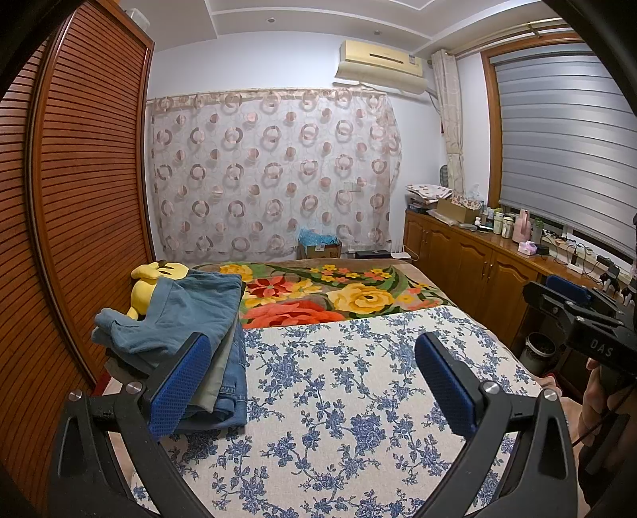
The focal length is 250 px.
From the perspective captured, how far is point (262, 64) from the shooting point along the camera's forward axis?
4.935 ft

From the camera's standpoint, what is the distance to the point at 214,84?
1501 mm

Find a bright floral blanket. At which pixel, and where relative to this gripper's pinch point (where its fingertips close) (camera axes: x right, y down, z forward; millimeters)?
(339, 295), offset (123, 93, 1026)

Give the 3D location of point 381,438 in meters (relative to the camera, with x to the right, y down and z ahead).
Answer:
(0.091, 0.226, 0.263)

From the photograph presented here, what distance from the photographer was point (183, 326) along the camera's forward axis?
9.81 inches

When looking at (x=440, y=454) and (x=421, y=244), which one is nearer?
(x=440, y=454)

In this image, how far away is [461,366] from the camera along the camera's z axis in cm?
7.4

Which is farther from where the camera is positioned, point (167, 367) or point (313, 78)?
point (313, 78)

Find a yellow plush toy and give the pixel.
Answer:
[152, 278]

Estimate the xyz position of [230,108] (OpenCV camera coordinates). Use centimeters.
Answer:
(-66.8, -128.8, 161.2)

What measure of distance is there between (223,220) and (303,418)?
1.909m

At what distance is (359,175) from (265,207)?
0.843 meters

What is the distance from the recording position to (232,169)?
1811mm

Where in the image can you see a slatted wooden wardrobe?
[80,199]

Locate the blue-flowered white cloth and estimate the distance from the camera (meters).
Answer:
(358, 399), 0.330 meters

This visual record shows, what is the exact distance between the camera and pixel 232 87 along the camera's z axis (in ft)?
5.068

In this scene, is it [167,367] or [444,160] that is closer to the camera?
[167,367]

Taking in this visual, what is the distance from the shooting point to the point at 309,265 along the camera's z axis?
146.5 cm

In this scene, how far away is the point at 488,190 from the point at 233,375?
2.135m

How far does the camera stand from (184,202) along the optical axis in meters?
1.828

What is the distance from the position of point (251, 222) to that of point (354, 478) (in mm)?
1981
